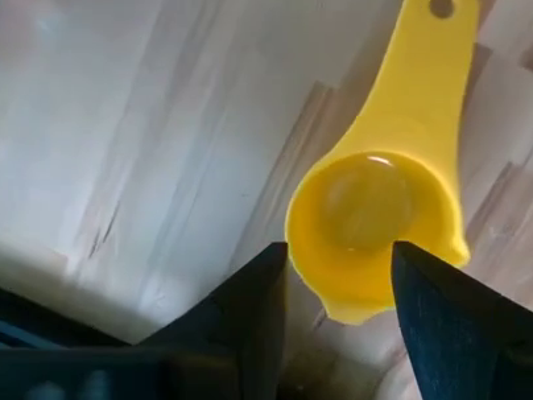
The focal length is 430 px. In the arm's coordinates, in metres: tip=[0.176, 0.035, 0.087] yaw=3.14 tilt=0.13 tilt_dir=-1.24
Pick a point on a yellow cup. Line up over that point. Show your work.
Yellow cup: at (372, 213)
Spot straight below the gripper: (337, 184)
Error right in the image: about 0.017 m
Error up in the image: about -0.015 m
Image right, in the arm's axes = (cos(yaw), sin(yaw)) = (cos(3.14), sin(3.14)) = (-1.000, 0.002)
Image up, in the arm's axes = (-sin(yaw), cos(yaw)) = (-0.002, -1.000)
Move = error right * image right + error up * image up = 0.017 * (-1.000, 0.002) + (-0.015) * (-0.002, -1.000) = (-0.017, 0.015) m
Target = tip + move = (0.176, 0.035) + (-0.017, 0.015) = (0.159, 0.050) m
Distance to move = sqrt((-0.017)^2 + 0.015^2) = 0.023 m
Lined up to begin with (within 0.02 m)? 0.023 >= 0.02, so no
